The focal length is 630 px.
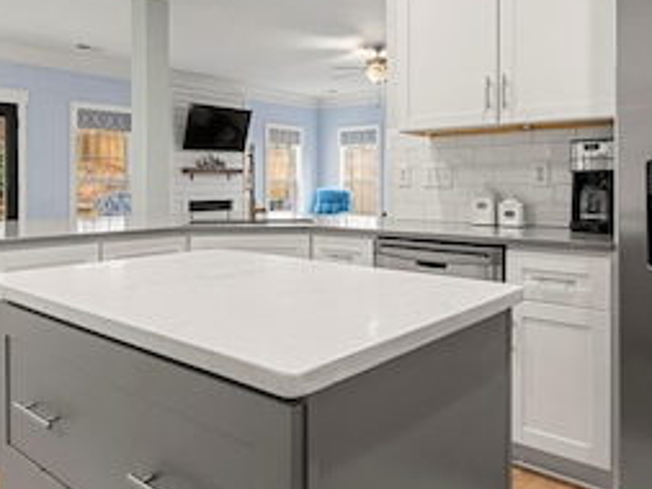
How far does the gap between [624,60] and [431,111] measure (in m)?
1.20

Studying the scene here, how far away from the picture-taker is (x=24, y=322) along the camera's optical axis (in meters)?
1.26

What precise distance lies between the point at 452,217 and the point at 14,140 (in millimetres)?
5391

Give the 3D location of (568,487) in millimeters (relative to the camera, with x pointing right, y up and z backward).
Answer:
(887, -876, -2425)

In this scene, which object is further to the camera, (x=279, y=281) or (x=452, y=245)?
(x=452, y=245)

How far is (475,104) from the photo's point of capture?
112 inches

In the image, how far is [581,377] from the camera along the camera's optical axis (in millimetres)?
2288

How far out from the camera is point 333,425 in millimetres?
804

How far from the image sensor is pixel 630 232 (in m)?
1.91

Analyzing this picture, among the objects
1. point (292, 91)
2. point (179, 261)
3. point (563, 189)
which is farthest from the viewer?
point (292, 91)

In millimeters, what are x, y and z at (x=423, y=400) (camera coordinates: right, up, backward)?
(146, -228, -980)

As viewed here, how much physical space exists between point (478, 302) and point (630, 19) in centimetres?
127

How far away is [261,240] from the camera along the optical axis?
326 centimetres

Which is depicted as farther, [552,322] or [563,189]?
[563,189]

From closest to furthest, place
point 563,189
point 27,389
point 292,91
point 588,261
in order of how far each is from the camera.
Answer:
point 27,389 → point 588,261 → point 563,189 → point 292,91

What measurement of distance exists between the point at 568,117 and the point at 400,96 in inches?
33.9

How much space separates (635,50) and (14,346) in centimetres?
184

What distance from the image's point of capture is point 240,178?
888 cm

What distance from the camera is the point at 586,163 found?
2.64 metres

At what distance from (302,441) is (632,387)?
1528mm

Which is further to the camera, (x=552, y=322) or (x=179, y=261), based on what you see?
(x=552, y=322)

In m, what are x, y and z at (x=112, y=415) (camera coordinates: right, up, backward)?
(-0.35, -0.27, -1.04)

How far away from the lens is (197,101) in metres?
8.13
